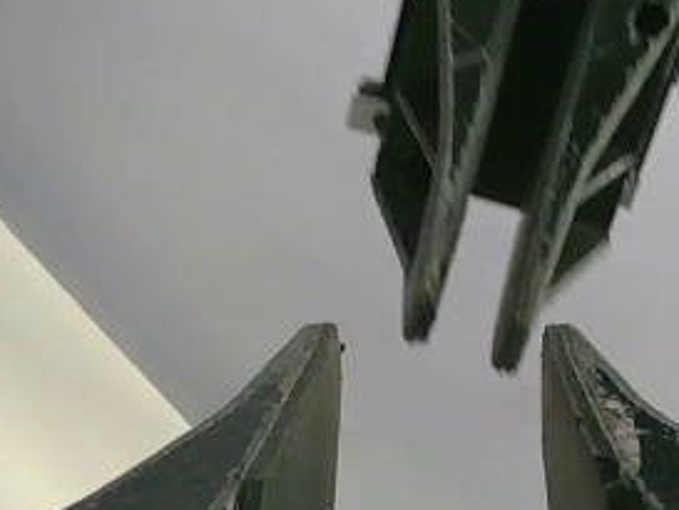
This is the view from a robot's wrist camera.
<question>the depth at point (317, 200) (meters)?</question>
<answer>0.763</answer>
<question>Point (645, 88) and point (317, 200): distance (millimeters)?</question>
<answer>549</answer>
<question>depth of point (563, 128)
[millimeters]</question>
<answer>193</answer>
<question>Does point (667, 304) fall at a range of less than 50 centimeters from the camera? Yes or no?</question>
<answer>no</answer>
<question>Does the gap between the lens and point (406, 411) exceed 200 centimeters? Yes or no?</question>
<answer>no</answer>
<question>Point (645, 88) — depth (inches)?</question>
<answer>8.7</answer>
